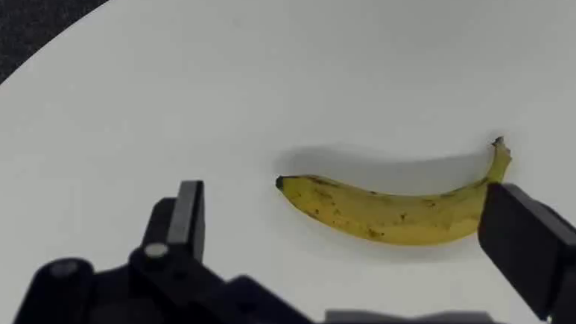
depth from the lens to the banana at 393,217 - 40.3 centimetres.
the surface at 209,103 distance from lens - 43.3 centimetres.
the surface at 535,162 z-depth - 42.5 centimetres.
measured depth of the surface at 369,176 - 43.5 centimetres.
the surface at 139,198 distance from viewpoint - 45.1 centimetres.
